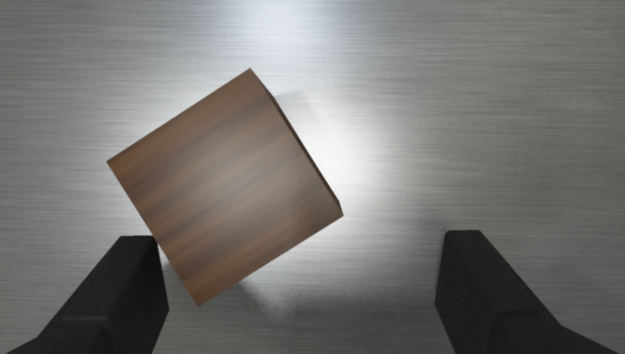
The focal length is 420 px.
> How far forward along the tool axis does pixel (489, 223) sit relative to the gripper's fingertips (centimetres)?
1.6
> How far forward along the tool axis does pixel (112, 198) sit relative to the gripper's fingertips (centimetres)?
2.6
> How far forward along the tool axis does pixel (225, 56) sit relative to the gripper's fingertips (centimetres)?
3.9
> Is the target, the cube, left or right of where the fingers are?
left
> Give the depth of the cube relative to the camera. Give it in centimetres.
8.8
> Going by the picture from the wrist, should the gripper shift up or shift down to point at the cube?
up
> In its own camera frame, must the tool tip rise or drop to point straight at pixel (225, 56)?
up
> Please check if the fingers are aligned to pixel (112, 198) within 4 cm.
No
